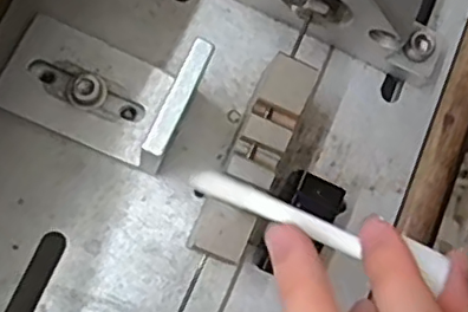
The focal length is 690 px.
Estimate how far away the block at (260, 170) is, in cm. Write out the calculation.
Edge pixels: (295, 57), (209, 257)
True span: about 7.1 cm
Span in pixels = sqrt((295 - 209)^2 + (257 - 57)^2) = 218 px
Depth = focal length * true span / span in pixels = 690 * 7.1 / 218 = 22.5 cm
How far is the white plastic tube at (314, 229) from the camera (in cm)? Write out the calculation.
Edge pixels: (194, 175), (446, 277)
True span: about 8.3 cm
Span in pixels = sqrt((446 - 194)^2 + (277 - 175)^2) = 272 px
Depth = focal length * true span / span in pixels = 690 * 8.3 / 272 = 21.1 cm
